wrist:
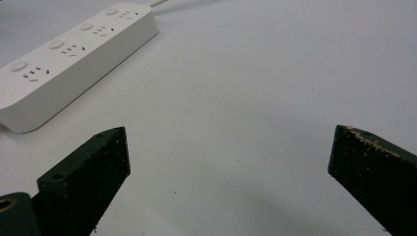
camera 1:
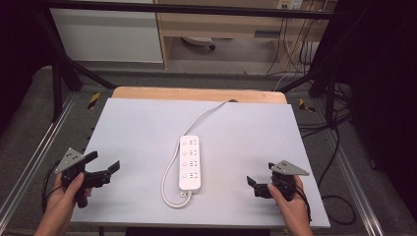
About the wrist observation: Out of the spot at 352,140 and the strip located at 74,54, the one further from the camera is the strip located at 74,54.
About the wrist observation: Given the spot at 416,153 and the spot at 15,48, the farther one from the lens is the spot at 15,48.
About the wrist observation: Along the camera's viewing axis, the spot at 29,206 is 5 cm out.
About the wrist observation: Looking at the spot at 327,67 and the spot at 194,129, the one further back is the spot at 327,67.
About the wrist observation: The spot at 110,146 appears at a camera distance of 8 cm.
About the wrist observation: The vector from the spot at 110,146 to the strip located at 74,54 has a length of 18 cm.
